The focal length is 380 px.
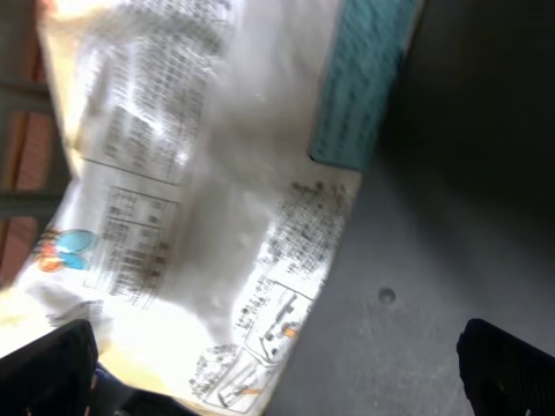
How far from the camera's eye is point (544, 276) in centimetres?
12.5

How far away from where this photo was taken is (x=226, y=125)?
4.08 inches

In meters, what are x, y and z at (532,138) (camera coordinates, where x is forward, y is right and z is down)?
(0.123, 0.084, -0.023)

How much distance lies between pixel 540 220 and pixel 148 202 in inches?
4.94

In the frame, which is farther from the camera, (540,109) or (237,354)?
(237,354)

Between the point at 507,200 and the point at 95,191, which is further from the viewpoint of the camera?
the point at 507,200

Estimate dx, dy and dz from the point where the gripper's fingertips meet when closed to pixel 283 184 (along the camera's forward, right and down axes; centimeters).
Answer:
(1.7, 0.4, -4.1)

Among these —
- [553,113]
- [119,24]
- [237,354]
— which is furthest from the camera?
[237,354]

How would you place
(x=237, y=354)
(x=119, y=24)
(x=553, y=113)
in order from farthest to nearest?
1. (x=237, y=354)
2. (x=553, y=113)
3. (x=119, y=24)

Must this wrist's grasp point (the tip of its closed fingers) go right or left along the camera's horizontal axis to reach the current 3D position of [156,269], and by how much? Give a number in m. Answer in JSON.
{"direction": "left", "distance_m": 0.036}

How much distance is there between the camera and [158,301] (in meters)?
0.122

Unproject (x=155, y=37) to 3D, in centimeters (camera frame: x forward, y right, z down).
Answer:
(9.7, -3.2, -4.4)

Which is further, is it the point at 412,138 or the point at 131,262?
the point at 412,138

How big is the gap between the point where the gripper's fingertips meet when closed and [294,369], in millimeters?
77

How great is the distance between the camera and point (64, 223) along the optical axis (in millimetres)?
101

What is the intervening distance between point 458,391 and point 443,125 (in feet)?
0.323

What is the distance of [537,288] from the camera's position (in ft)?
0.414

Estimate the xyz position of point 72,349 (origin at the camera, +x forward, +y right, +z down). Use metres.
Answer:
(0.085, -0.047, 0.032)

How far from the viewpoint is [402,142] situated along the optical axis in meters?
0.138

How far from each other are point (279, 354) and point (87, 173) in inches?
3.67

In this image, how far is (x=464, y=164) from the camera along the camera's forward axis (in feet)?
0.431

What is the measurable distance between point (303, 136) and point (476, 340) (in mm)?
68

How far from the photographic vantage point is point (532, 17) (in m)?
0.120

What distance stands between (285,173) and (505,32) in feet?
0.290

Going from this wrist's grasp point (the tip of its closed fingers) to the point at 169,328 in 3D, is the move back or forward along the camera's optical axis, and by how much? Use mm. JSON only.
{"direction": "forward", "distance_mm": 37}

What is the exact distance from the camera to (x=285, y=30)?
97mm
